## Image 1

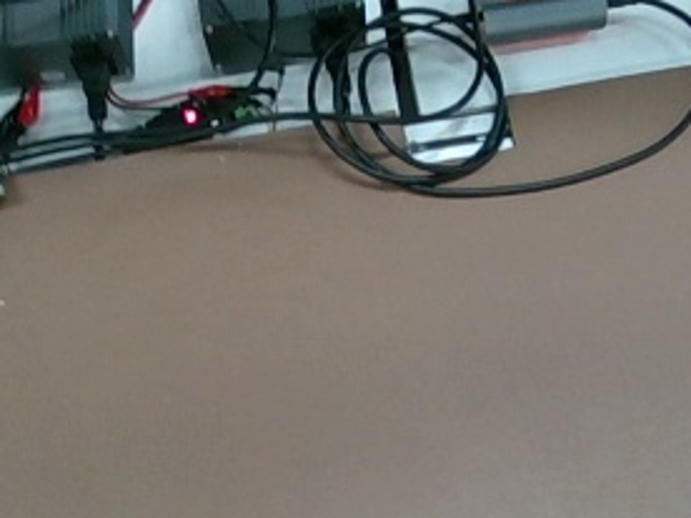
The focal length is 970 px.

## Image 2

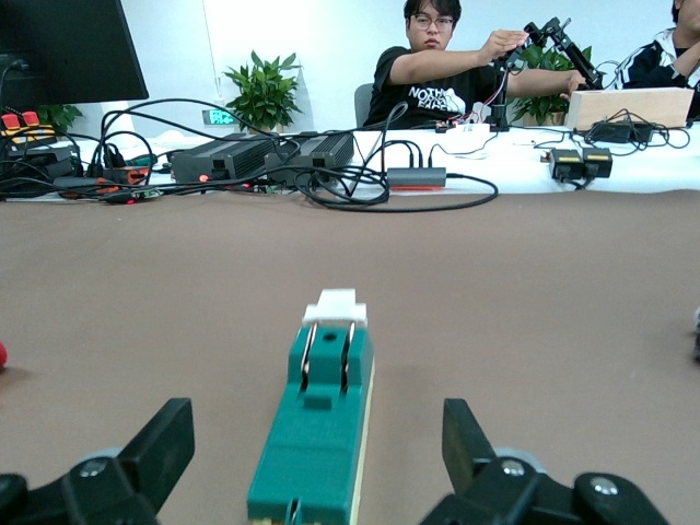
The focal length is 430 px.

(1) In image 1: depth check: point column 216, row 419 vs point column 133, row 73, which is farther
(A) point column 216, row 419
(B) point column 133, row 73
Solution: (B)
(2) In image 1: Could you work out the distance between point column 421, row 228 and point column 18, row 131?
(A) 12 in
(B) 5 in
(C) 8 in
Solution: (A)
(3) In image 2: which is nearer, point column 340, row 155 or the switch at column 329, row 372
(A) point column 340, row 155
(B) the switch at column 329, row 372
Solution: (B)
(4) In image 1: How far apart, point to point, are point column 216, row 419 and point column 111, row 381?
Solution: 3 in
